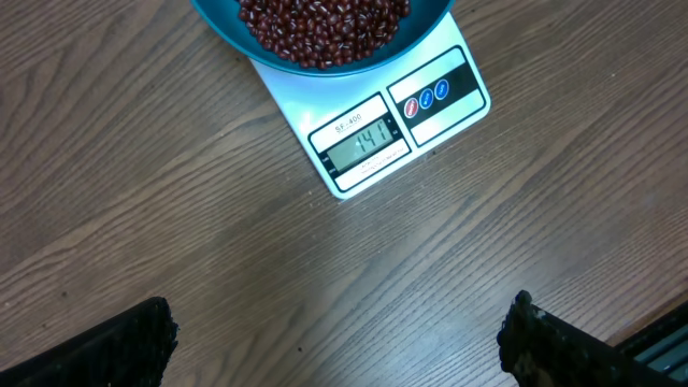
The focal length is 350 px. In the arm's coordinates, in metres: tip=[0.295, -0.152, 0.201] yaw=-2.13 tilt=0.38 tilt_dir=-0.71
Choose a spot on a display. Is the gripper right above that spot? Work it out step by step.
Display: at (361, 140)
Where the gripper would land: (329, 213)
Error right in the picture: about 0.025 m
Error up in the picture: about 0.063 m
Picture right, in the arm's axes = (cos(yaw), sin(yaw)) = (cos(-2.13), sin(-2.13)) = (-0.531, -0.848)
Picture up, in the arm's axes = (-sin(yaw), cos(yaw)) = (0.848, -0.531)
Move = error right * picture right + error up * picture up = 0.025 * (-0.531, -0.848) + 0.063 * (0.848, -0.531) = (0.040, -0.055) m
New position = tip + move = (0.295, -0.152) + (0.040, -0.055) = (0.335, -0.207) m
Length of the move = sqrt(0.040^2 + (-0.055)^2) = 0.068 m
Lined up (within 0.02 m)? 0.068 >= 0.02, so no
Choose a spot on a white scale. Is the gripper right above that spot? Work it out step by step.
White scale: at (321, 102)
Where the gripper would land: (329, 213)
Error right in the picture: about -0.007 m
Error up in the picture: about 0.091 m
Picture right, in the arm's axes = (cos(yaw), sin(yaw)) = (cos(-2.13), sin(-2.13)) = (-0.531, -0.848)
Picture up, in the arm's axes = (-sin(yaw), cos(yaw)) = (0.848, -0.531)
Move = error right * picture right + error up * picture up = -0.007 * (-0.531, -0.848) + 0.091 * (0.848, -0.531) = (0.081, -0.042) m
New position = tip + move = (0.295, -0.152) + (0.081, -0.042) = (0.376, -0.194) m
Length of the move = sqrt(0.081^2 + (-0.042)^2) = 0.091 m
Lined up (within 0.02 m)? 0.091 >= 0.02, so no
